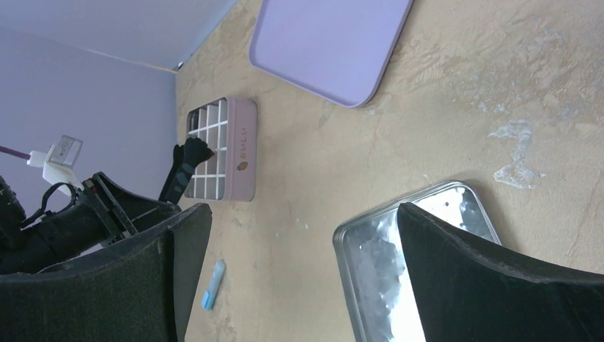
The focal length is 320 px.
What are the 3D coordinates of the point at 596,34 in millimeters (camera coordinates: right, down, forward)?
(217, -101, 231)

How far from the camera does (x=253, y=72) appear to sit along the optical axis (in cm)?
58.5

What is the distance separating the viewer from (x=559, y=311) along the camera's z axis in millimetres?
54

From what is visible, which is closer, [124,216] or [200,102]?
[124,216]

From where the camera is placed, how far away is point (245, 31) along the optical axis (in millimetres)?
619

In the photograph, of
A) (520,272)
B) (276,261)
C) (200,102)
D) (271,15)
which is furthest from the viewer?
(200,102)

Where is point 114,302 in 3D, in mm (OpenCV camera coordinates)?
(-44, 31, 75)

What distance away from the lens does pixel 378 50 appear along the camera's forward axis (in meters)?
0.375

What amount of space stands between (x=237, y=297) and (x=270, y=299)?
0.107 m

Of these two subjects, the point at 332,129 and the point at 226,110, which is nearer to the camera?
the point at 332,129

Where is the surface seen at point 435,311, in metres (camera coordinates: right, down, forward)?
(0.045, 0.047, 0.105)

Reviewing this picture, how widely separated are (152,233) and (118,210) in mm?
360

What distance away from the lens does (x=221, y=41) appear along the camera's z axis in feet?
2.280

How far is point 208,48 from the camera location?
0.742 meters

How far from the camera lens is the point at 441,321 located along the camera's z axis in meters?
0.101

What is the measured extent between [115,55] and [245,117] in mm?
528

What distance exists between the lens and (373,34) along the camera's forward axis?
38.2 centimetres

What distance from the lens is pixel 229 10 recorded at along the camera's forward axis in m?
0.677

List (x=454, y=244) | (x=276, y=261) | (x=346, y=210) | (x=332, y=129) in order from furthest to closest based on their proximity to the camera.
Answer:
(x=276, y=261), (x=332, y=129), (x=346, y=210), (x=454, y=244)

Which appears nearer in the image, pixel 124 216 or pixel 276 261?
pixel 124 216

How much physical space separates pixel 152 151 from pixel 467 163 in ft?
2.583

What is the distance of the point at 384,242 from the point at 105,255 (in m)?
0.308

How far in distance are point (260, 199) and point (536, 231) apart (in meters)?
0.394
